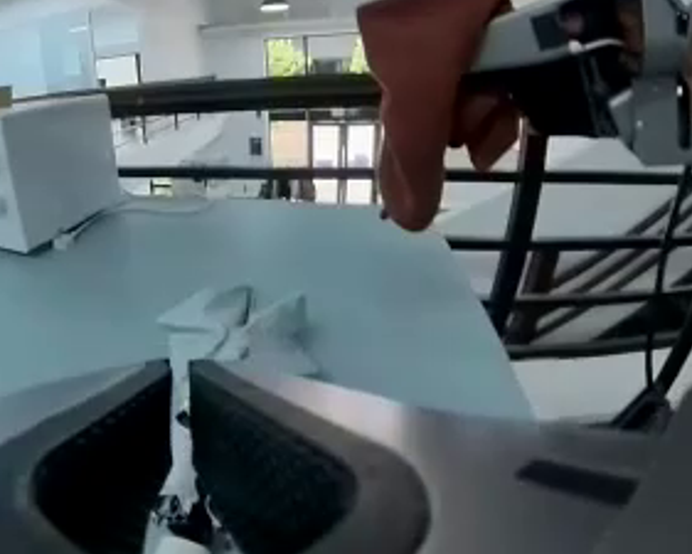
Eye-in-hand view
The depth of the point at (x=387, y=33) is 21 centimetres.
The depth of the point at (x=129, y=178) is 88 centimetres.
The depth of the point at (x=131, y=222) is 64 centimetres.
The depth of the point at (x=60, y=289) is 43 centimetres.
